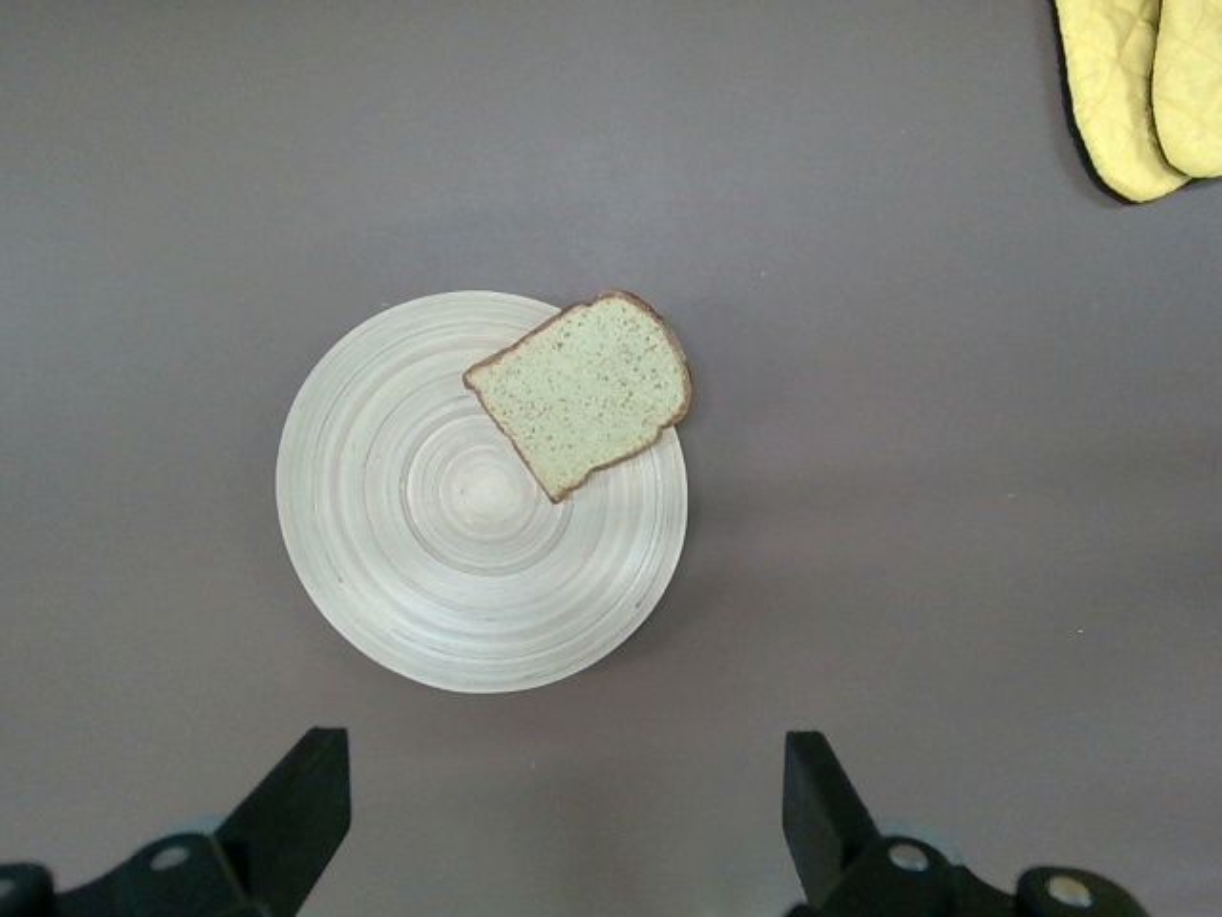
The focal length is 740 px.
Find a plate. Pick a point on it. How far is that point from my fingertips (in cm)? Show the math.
Where the fingertips would meet: at (570, 746), depth ≈ 16.4 cm
Plate: at (430, 549), depth ≈ 57.4 cm
Forward = object depth - fingertip depth = 57.4 - 16.4 = 41.0 cm
Right of the fingertips ≈ -13.4 cm
Down from the fingertips ≈ 0.1 cm
Total distance = sqrt(forward^2 + right^2 + down^2) = sqrt(41.0^2 + (-13.4)^2 + 0.1^2) = 43.1 cm
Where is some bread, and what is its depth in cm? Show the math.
Location: (592, 386)
Edges: (511, 437), (675, 336)
Apparent size = sqrt((675 - 511)^2 + (437 - 336)^2) = 193 px
Actual size ≈ 14.0 cm
Distance = focal length * actual size / apparent size = 740 * 14.0 / 193 = 53.7 cm
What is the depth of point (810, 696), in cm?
60.0
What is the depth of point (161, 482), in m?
0.574
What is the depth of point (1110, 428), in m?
0.558
